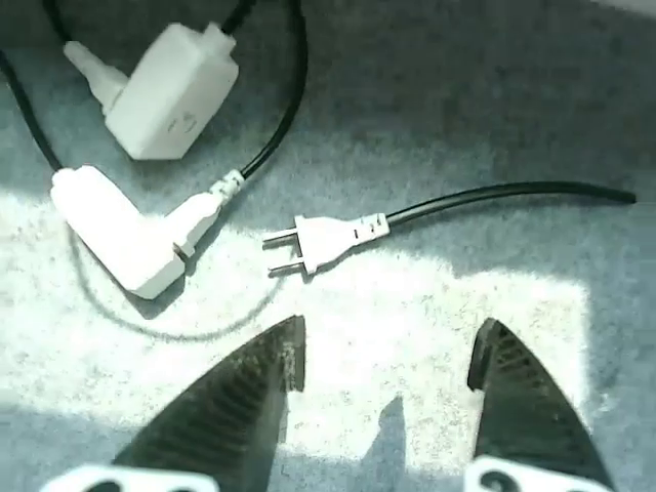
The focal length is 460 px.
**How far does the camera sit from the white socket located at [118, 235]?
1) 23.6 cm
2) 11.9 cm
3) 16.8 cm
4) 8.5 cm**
3

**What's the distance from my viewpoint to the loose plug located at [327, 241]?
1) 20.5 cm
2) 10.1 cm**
1

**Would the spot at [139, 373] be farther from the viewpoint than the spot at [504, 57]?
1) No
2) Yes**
1

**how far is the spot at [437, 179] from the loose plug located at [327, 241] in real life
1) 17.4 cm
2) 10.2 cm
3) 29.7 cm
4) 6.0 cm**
4

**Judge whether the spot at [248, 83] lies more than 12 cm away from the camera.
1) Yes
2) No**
1

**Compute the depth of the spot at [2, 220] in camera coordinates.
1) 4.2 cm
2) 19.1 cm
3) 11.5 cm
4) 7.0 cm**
2

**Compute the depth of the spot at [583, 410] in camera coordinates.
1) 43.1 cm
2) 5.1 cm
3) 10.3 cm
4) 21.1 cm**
4

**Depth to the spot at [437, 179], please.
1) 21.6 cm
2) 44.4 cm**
1

